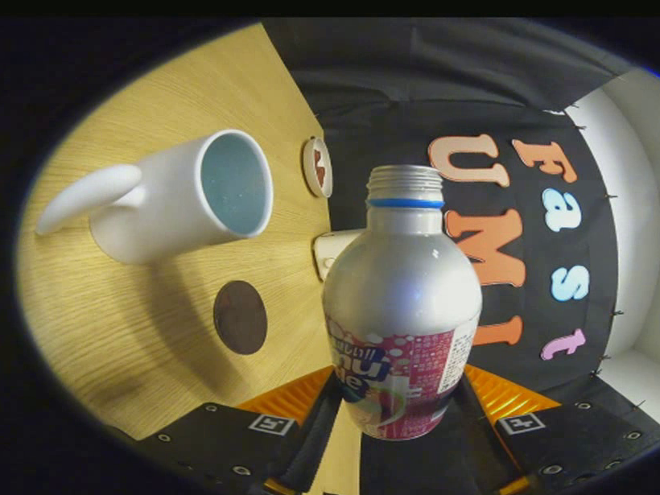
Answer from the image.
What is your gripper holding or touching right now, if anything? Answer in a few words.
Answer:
A silver bottle with a pink label
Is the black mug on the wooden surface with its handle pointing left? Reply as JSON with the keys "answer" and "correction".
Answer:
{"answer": "no", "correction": "The mug with its handle pointing left is white on the outside, not black."}
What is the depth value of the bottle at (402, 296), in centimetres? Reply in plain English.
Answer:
The depth is 8.2 centimeters.
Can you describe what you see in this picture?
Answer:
A silver bottle with a pink label and no cap is between my gripper's jaws, with a white mug and a dark round disc on a wooden surface to the left and colourful letters spelling "Fast UMI" on a black cloth to the right.
